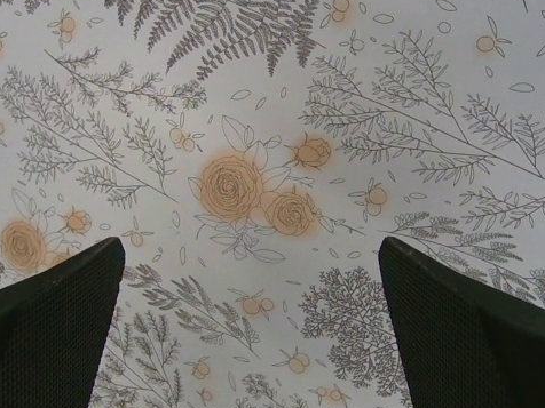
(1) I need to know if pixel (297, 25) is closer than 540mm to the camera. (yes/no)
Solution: yes
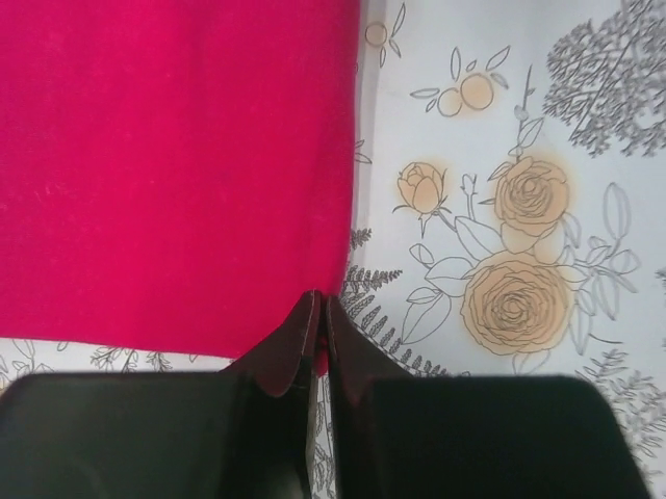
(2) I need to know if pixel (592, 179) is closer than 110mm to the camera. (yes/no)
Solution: no
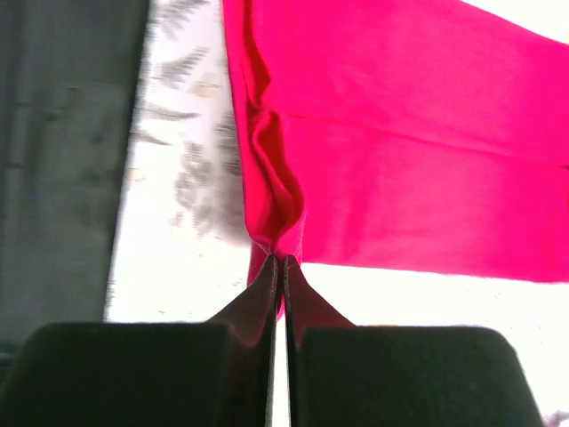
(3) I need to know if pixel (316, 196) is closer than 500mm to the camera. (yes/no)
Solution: yes
